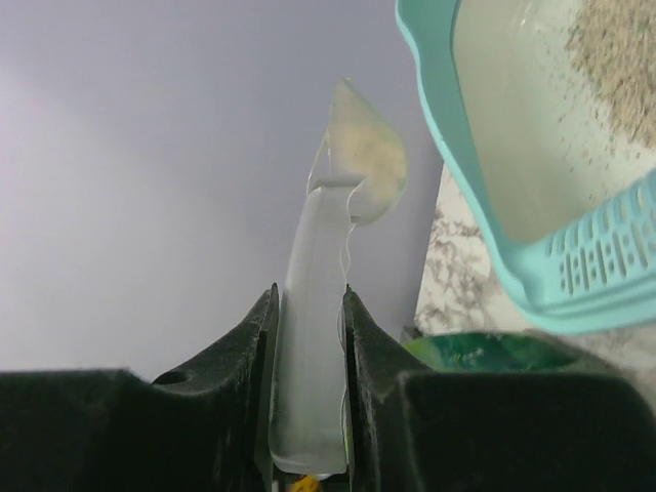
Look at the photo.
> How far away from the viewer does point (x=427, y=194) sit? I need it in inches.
31.0 in.
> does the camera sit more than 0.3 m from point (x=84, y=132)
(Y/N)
Y.
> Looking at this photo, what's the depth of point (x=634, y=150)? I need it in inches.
14.1 in.
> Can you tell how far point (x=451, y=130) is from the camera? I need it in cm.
43.1 cm.
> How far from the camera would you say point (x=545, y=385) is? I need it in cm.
3.3 cm.
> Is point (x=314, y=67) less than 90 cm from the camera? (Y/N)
Y.
